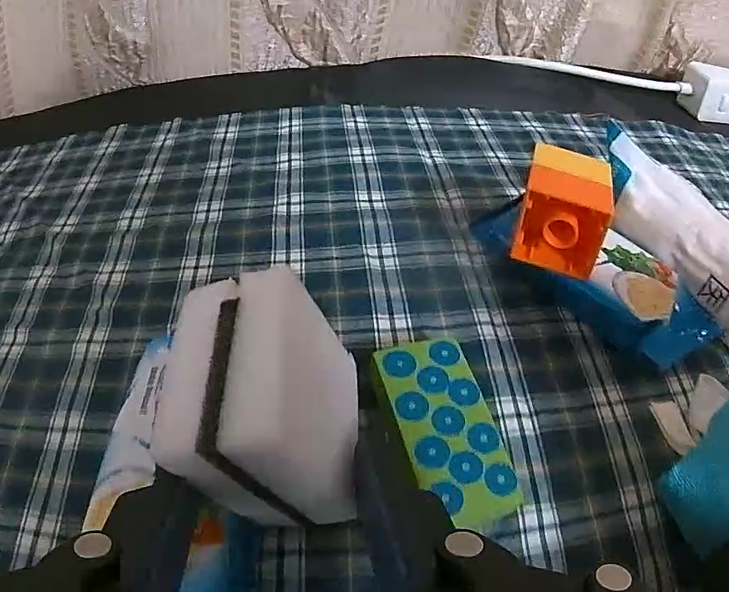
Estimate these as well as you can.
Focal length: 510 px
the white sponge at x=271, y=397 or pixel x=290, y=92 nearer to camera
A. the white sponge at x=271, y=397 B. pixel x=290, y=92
A. the white sponge at x=271, y=397
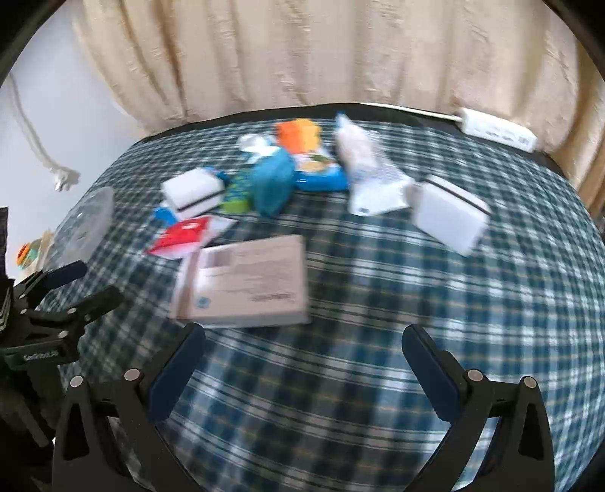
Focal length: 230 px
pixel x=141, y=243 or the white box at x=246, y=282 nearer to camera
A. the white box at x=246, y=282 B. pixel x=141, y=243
A. the white box at x=246, y=282
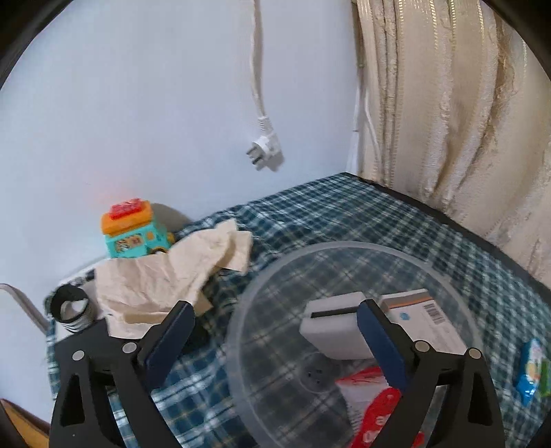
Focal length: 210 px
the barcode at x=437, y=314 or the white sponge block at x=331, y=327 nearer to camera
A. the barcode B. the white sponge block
B. the white sponge block
